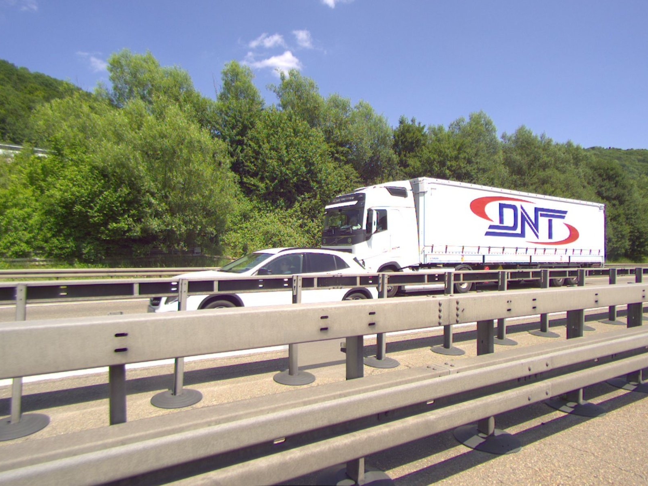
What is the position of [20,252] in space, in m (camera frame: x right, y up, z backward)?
(-14.34, -0.45, -18.17)

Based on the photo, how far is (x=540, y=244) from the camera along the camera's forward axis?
18.7m

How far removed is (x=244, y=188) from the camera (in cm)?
3094

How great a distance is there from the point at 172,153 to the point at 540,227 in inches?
745

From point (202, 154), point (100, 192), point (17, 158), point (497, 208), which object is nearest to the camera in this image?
point (497, 208)

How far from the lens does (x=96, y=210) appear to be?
61.4 feet

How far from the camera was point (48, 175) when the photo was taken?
1969 centimetres

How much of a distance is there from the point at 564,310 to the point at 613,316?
6.48 meters

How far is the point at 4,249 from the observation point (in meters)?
17.7

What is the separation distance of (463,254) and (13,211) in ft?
65.6

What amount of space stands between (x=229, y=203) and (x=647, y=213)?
63248 millimetres

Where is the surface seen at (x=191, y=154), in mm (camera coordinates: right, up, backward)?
(-6827, 4354, -20224)

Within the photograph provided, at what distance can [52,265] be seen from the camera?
1811 cm

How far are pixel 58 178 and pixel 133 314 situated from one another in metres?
15.3

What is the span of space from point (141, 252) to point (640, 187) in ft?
249

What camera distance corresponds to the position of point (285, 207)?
29.6m

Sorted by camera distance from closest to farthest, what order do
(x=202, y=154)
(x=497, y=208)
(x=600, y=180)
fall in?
(x=497, y=208) < (x=202, y=154) < (x=600, y=180)

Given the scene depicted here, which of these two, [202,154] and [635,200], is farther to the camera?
[635,200]

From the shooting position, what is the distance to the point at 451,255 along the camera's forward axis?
50.9 ft

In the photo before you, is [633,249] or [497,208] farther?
[633,249]

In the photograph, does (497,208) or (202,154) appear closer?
(497,208)

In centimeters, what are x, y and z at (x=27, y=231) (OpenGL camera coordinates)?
(-1386, 53, -1803)

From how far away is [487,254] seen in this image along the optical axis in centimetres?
1649
